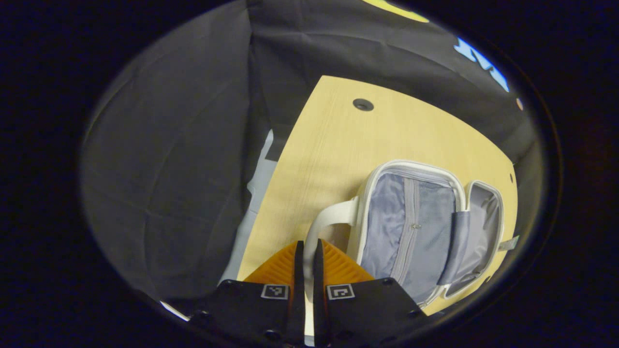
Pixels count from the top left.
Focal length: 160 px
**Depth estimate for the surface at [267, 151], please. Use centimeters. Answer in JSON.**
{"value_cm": 125.1}

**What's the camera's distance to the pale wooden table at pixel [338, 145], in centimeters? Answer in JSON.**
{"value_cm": 33.5}

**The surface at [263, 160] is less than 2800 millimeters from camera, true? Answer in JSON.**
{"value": true}

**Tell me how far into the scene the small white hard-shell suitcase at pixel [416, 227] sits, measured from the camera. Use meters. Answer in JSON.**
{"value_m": 0.212}

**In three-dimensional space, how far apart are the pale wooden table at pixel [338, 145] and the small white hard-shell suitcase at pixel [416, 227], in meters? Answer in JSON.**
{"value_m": 0.251}

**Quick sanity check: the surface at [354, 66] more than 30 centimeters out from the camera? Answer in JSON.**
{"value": true}

